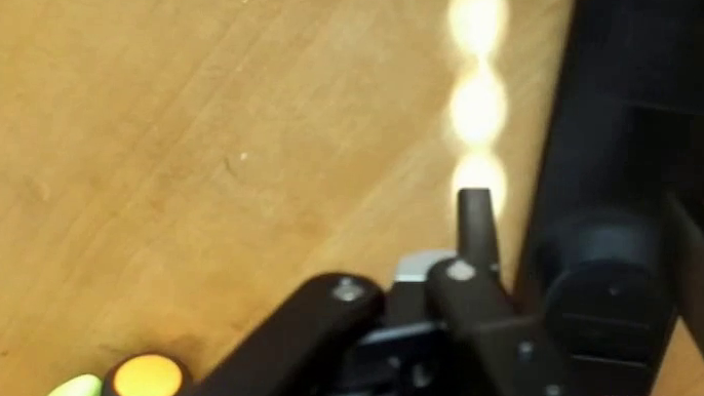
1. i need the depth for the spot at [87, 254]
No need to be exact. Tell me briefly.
256 mm, roughly.
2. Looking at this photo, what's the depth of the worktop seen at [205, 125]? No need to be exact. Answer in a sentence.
That's 224 mm.
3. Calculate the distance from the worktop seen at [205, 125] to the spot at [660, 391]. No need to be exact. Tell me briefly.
Roughly 174 mm.
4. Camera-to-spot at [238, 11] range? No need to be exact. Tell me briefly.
Estimated at 204 mm.
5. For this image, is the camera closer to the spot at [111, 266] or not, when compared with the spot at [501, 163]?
no
